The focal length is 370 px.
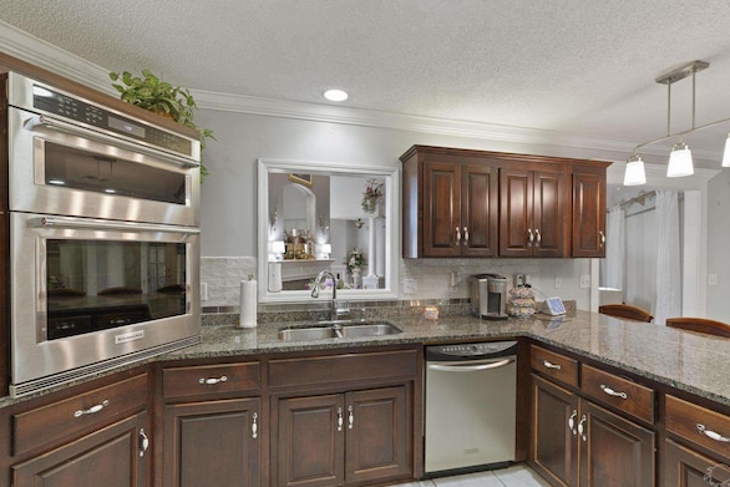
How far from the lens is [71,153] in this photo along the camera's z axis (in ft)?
5.02

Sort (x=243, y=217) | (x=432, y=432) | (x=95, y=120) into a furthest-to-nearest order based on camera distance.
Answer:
(x=243, y=217)
(x=432, y=432)
(x=95, y=120)

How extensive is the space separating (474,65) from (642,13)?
79 centimetres

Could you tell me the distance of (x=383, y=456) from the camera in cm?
221

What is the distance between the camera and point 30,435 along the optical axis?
142cm

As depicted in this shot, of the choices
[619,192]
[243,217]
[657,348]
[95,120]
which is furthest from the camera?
[619,192]

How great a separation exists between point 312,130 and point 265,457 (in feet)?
7.02

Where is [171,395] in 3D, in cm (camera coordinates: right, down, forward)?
(-97, 76, 191)

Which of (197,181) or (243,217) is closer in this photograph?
(197,181)

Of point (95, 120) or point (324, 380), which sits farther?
point (324, 380)

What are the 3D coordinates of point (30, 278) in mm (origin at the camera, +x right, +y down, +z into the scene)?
(-1215, 126, 1399)

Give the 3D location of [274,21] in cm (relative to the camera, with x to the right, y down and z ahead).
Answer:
(-42, -103, 175)

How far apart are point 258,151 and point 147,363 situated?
154cm

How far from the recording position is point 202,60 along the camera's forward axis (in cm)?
212

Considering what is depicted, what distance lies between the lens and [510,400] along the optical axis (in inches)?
93.4

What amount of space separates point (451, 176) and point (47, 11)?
2.35 metres

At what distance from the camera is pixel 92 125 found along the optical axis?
1.57 m

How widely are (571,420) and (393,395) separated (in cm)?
97

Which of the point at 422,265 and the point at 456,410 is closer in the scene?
the point at 456,410

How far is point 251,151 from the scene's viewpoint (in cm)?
270

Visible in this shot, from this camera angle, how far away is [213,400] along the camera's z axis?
1.96 m

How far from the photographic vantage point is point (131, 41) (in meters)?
1.93

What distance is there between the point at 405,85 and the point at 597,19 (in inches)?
42.5
